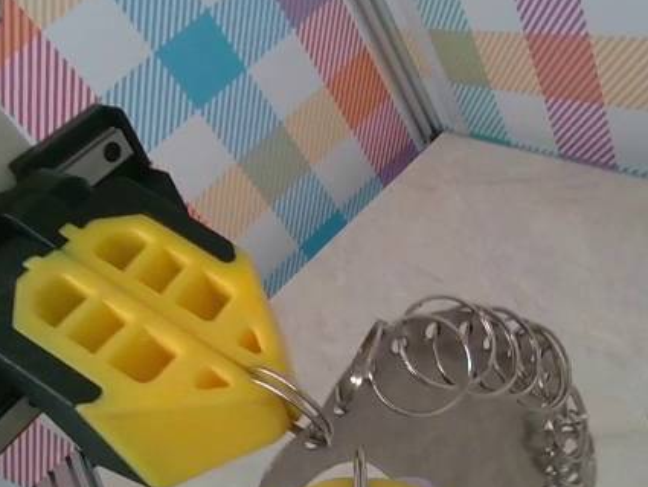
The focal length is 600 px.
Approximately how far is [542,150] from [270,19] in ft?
1.324

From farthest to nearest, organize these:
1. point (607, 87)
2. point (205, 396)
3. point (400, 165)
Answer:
point (400, 165)
point (607, 87)
point (205, 396)

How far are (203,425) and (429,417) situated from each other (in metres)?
0.048

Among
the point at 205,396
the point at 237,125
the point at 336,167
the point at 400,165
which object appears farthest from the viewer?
the point at 400,165

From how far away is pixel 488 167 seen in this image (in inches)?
32.64

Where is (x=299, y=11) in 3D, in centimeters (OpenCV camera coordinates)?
(-3.2, -31.1, 83.2)

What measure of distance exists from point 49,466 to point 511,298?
2.191 feet

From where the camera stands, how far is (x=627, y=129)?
2.200ft

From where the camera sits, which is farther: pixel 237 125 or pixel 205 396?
pixel 237 125

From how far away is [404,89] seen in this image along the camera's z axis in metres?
0.945

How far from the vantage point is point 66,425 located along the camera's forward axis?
138mm

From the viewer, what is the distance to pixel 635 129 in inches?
26.00

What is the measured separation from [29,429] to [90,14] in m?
0.532

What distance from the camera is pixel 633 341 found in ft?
1.764

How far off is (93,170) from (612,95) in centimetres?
62.9

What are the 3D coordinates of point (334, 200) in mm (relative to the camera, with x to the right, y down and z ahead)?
(18, -66, 956)

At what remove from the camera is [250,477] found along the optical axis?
0.650 metres

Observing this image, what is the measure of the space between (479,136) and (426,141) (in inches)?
4.39

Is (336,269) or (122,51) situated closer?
(122,51)

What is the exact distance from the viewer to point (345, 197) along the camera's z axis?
38.02 inches

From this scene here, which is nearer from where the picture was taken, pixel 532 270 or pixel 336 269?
pixel 532 270

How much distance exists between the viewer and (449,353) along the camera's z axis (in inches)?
5.21

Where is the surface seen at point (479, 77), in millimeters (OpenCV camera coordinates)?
(210, -223, 815)
